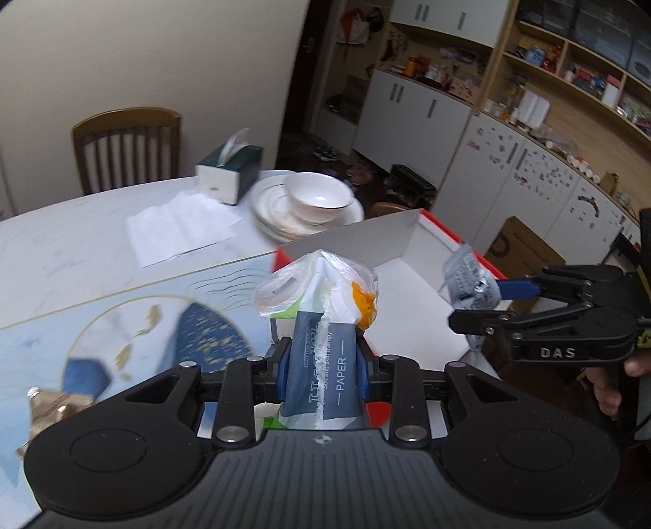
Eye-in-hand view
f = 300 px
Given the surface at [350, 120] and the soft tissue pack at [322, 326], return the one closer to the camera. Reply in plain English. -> The soft tissue pack at [322, 326].
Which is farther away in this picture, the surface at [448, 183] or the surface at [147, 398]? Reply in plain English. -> The surface at [448, 183].
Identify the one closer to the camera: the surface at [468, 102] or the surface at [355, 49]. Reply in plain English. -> The surface at [468, 102] is nearer.
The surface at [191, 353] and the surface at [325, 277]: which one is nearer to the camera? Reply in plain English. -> That's the surface at [325, 277].
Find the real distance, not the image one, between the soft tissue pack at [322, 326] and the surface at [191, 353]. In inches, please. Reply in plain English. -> Somewhere around 10.4 inches.
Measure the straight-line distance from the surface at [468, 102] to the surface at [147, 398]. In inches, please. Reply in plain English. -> Approximately 89.7 inches.
